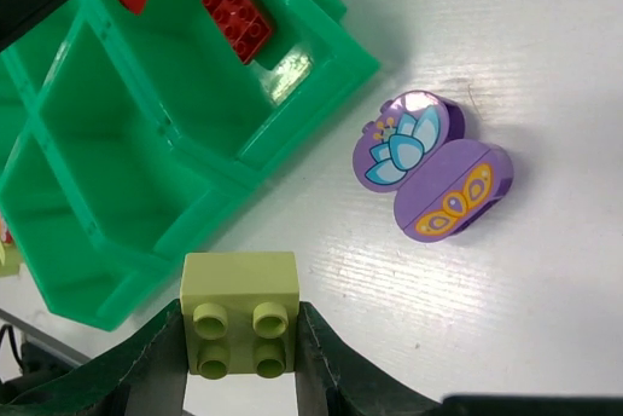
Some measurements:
Prompt: To move the bright green plastic compartment tray @ (124, 128) toward the middle of the image, do I slide it left or right?
Response: right

Prompt: Suppose a depth sensor read the red lego @ (245, 28) as exactly as far away as the square yellow-green brick @ (240, 298), and the reading for the square yellow-green brick @ (240, 298) was accurate. Was the reading for the red lego @ (245, 28) too high or too low?
Response: too low

Prompt: Which is safer from a crop that removes the top part of the photo, the square yellow-green brick @ (240, 298) or the red lego @ (245, 28)?
Response: the square yellow-green brick

Prompt: Would the square yellow-green brick @ (240, 298) take up less of the picture if it were relocated to the red lego @ (245, 28)'s position?
Response: yes

